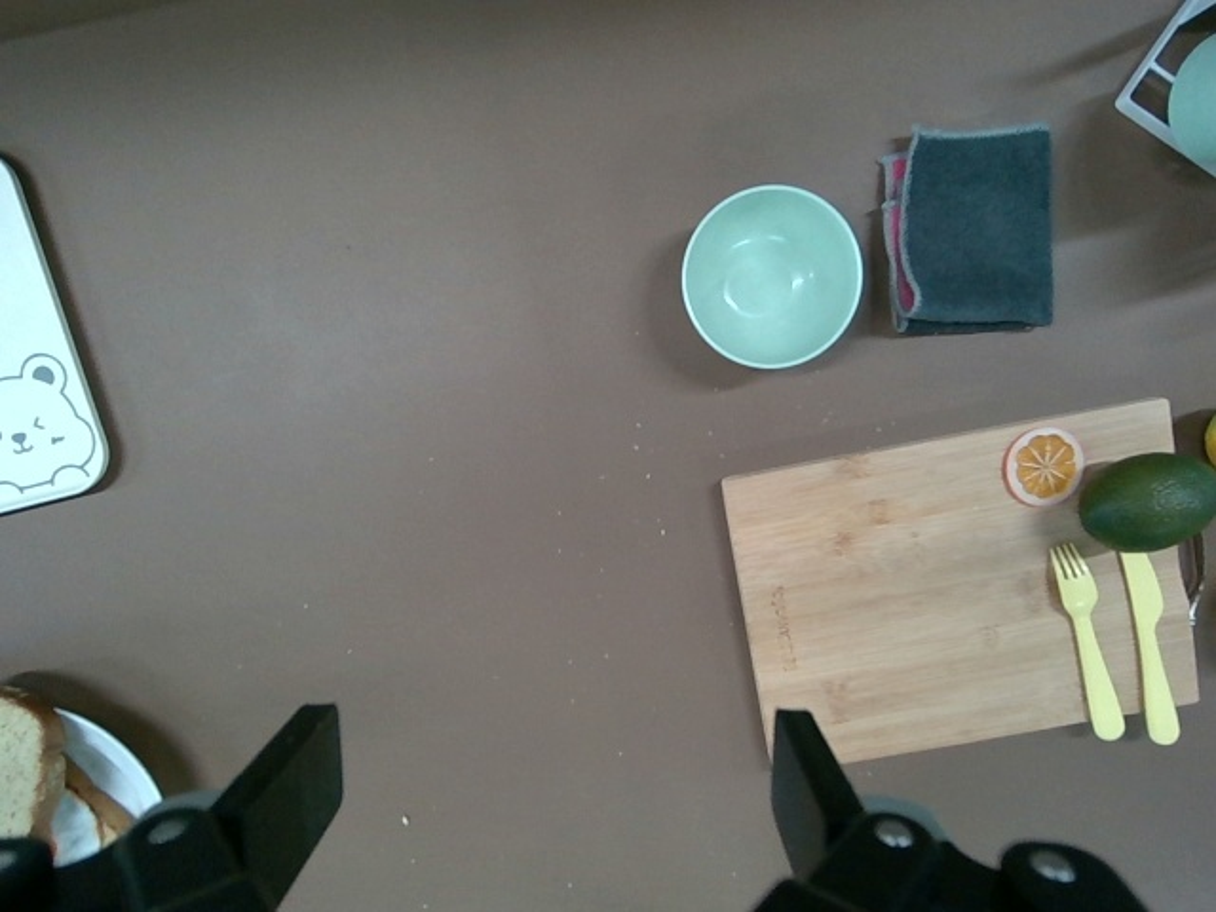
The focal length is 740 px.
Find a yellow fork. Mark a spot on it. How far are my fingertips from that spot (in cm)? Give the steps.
Where the fingertips would meet: at (564, 726), depth ≈ 16.4 cm
Yellow fork: at (1087, 637), depth ≈ 54.7 cm
Forward = object depth - fingertip depth = 54.7 - 16.4 = 38.3 cm
Right of the fingertips ≈ 36.8 cm
Down from the fingertips ≈ 7.4 cm
Distance = sqrt(forward^2 + right^2 + down^2) = sqrt(38.3^2 + 36.8^2 + 7.4^2) = 53.6 cm
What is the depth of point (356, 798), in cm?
60.5
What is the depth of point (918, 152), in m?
0.509
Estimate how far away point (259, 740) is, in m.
0.602
